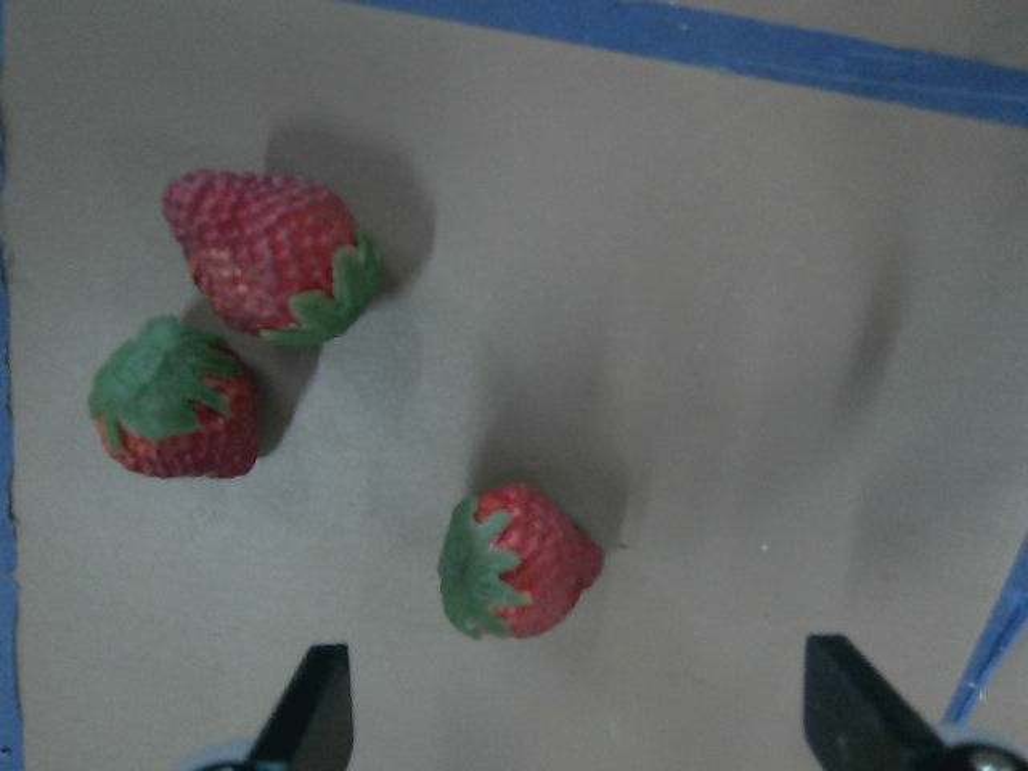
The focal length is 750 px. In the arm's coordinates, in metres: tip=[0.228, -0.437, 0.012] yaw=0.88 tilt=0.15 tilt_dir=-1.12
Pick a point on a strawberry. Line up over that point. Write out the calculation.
Strawberry: pixel (519, 562)
Where the gripper would land: (573, 608)
Error right in the picture ≈ -0.010 m
Error up in the picture ≈ 0.027 m
Picture right, in the arm's axes = (cos(yaw), sin(yaw)) = (cos(0.88), sin(0.88)) = (0.637, 0.771)
Picture up, in the arm's axes = (-sin(yaw), cos(yaw)) = (-0.771, 0.637)
Move = error right × picture right + error up × picture up = -0.010 × (0.637, 0.771) + 0.027 × (-0.771, 0.637) = (-0.027, 0.009) m
Target = tip + move = (0.228, -0.437) + (-0.027, 0.009) = (0.201, -0.428) m
Length of the move = √((-0.027)² + 0.009²) = 0.028 m
Lined up before moving (within 0.02 m)? 0.028 ≥ 0.02, so no
